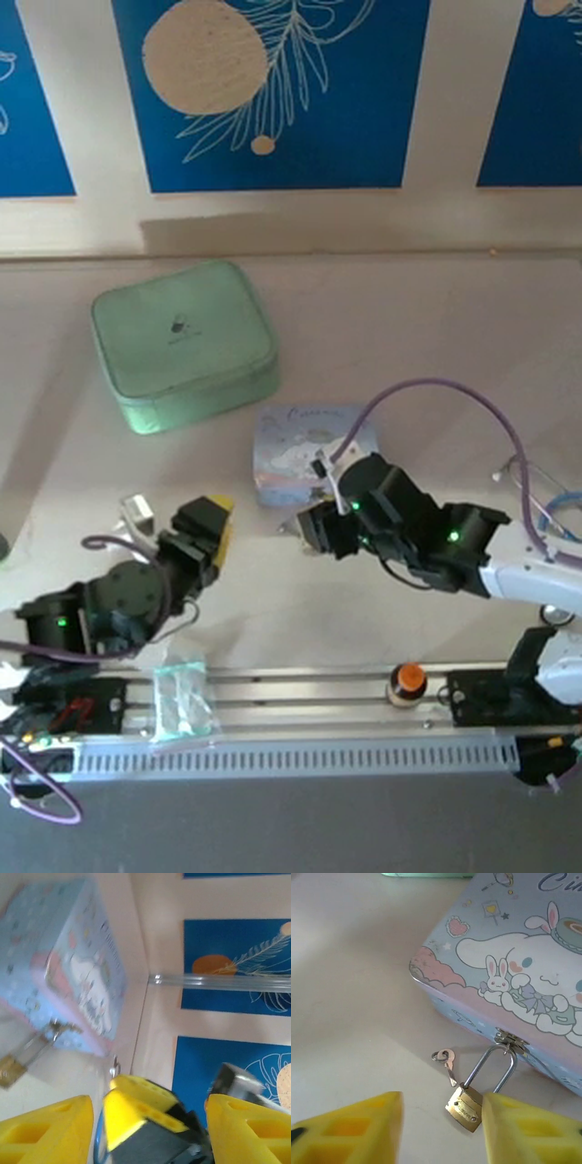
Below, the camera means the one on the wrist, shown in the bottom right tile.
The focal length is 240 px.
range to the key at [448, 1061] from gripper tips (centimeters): 12.2
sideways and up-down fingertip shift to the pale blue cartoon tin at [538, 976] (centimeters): right: 5.9 / up: 2.9
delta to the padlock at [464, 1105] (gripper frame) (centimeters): right: 1.7 / down: 7.0 / forward: 6.5
